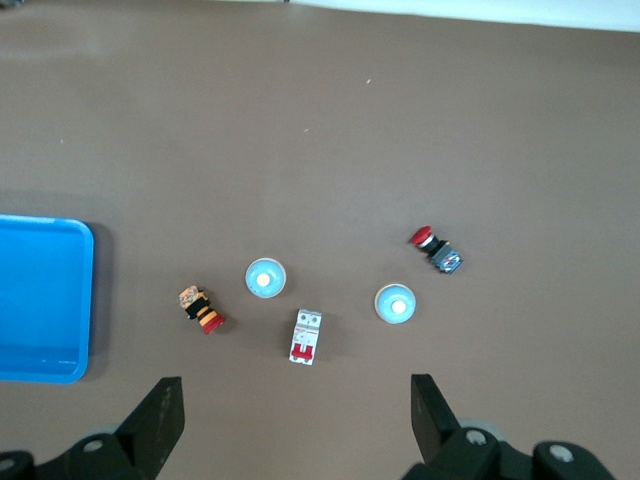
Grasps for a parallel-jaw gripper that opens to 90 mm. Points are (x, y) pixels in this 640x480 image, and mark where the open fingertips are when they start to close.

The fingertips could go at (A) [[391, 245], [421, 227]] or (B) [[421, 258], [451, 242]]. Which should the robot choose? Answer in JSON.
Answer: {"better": "B", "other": "finger_hits_object"}

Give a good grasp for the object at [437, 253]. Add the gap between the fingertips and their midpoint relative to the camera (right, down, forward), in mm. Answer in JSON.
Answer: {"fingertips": [[422, 261], [448, 237]], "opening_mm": 57, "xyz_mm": [181, 13, 619]}

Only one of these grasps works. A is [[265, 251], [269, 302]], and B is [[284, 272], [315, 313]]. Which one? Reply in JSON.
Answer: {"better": "A", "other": "finger_hits_object"}

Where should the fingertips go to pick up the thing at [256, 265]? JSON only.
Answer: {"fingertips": [[253, 256], [280, 298]]}

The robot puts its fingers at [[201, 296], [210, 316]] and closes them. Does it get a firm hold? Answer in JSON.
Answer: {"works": false, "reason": "too_narrow"}

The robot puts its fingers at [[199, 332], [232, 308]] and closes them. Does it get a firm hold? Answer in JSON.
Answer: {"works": true}

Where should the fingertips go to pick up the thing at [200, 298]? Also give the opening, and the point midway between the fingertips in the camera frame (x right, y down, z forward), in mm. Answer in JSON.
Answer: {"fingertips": [[186, 286], [219, 329]], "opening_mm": 88, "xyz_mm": [-193, 108, 626]}

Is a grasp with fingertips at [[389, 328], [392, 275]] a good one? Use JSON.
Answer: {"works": true}

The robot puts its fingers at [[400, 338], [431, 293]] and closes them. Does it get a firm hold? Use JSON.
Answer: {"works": false, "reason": "slips"}

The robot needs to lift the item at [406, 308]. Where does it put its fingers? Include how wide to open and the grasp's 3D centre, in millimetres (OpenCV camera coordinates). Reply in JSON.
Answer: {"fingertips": [[375, 320], [412, 284]], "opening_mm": 81, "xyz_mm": [114, 97, 617]}

